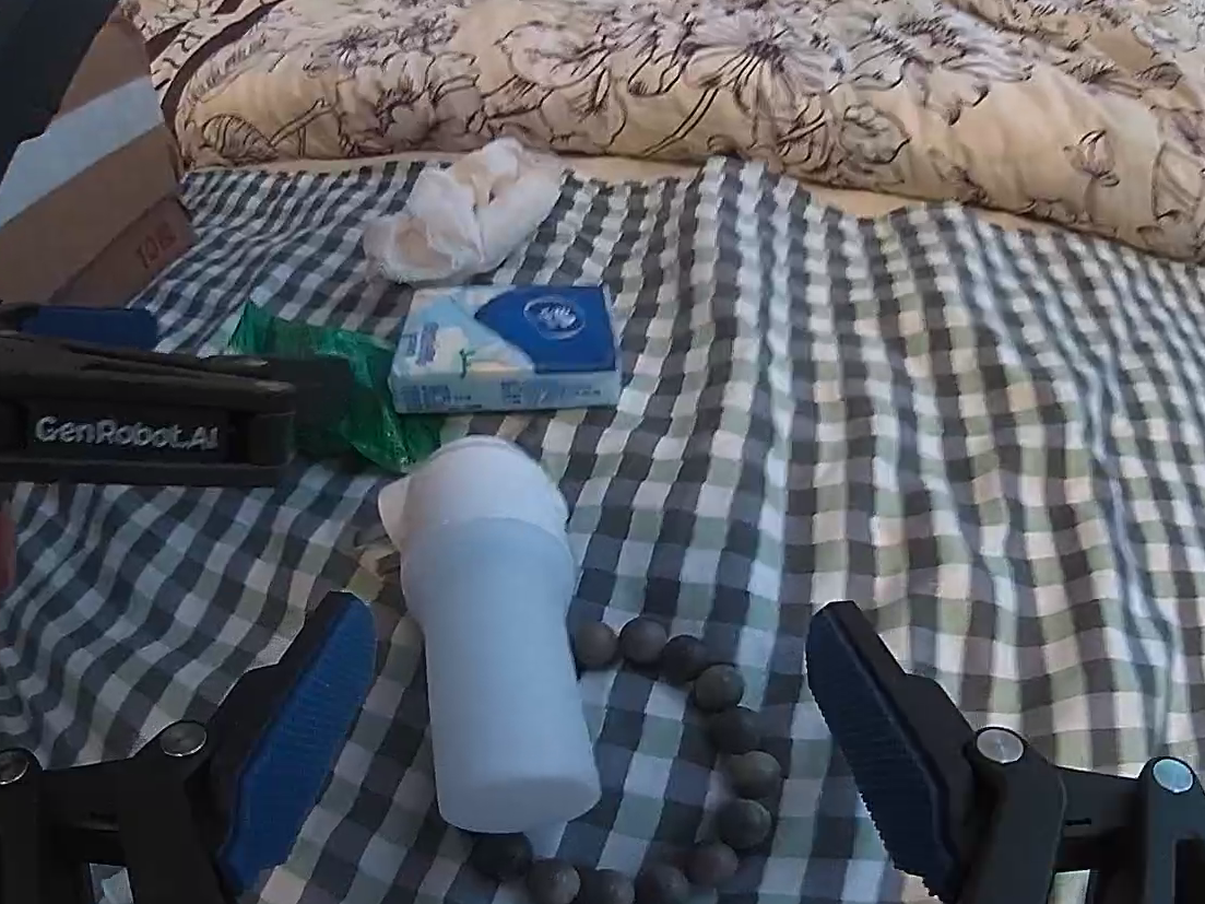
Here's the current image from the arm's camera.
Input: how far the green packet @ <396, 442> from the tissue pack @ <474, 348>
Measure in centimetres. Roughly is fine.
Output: About 4 centimetres apart.
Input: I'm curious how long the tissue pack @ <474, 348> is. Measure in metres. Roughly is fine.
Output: Estimated 0.07 metres.
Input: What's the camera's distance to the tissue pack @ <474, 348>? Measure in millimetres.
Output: Estimated at 207 millimetres.
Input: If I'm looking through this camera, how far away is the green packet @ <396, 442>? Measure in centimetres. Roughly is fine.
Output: I'd estimate 21 centimetres.
